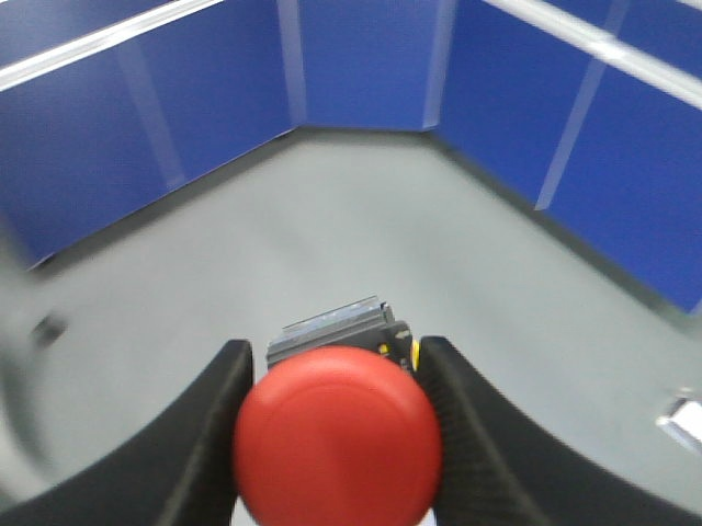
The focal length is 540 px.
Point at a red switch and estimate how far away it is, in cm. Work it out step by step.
Pixel: (338, 433)
Endpoints: (235, 435), (440, 435)
Span in pixels = 440 - 235 = 205 px
Actual span ≈ 3.4 cm
Distance from the camera = focal length · actual span / span in pixels = 540 · 3.4 / 205 = 9.0 cm
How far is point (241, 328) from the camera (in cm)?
119.2
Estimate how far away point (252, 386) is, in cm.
10.4
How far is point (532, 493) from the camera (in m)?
0.07
